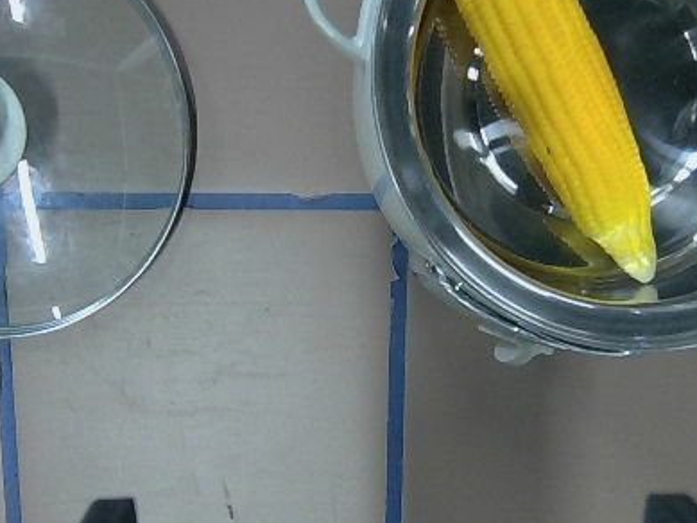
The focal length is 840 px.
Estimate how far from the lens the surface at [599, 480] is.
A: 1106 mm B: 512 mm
B

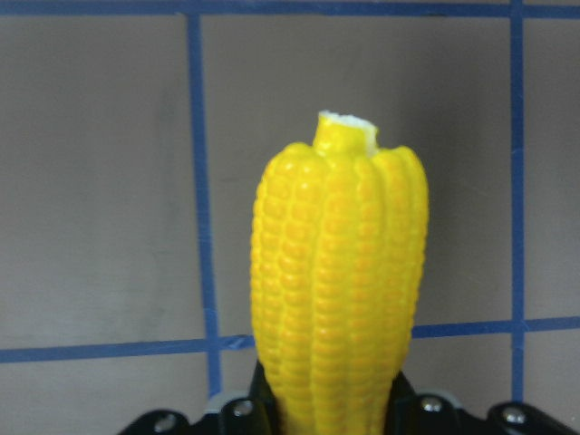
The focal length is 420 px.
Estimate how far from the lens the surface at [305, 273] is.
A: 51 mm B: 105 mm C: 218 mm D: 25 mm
B

